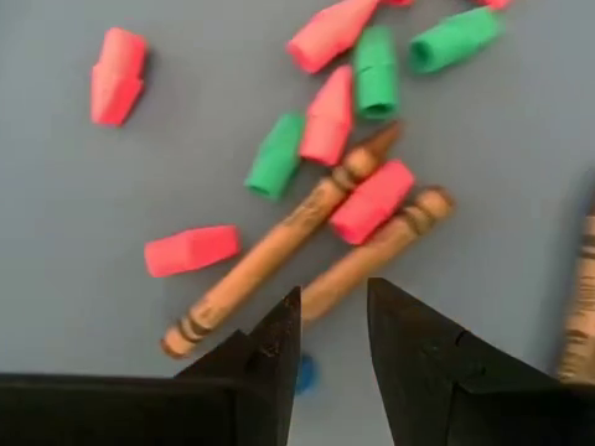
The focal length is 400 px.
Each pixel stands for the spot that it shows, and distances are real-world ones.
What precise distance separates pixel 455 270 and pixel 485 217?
0.058ft

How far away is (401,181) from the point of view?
108 millimetres

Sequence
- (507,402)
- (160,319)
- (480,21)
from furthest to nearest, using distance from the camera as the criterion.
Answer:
(160,319)
(480,21)
(507,402)

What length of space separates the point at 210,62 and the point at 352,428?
0.121 meters

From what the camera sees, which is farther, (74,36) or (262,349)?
(74,36)

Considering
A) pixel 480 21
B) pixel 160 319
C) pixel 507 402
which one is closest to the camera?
pixel 507 402

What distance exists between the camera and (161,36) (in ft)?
0.377

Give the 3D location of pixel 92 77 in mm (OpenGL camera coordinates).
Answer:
(-61, 43, -117)

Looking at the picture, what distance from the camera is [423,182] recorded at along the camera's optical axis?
0.116 m

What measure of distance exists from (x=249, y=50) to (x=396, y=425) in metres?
0.102

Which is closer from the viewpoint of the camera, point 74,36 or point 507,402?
point 507,402

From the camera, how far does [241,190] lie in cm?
12.0

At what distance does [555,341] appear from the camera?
121mm

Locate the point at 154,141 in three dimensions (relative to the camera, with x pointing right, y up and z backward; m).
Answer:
(-0.043, 0.024, -0.119)

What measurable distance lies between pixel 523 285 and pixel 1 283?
0.538 ft

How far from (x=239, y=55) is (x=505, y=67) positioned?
74 millimetres

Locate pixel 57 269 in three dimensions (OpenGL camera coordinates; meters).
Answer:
(-0.077, -0.015, -0.126)

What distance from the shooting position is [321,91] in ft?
0.348

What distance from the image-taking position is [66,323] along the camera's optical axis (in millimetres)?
128

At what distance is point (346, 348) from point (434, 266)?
3.7cm

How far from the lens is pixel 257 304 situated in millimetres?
122

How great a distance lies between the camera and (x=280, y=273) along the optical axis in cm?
12.0

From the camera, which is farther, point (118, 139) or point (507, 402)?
point (118, 139)
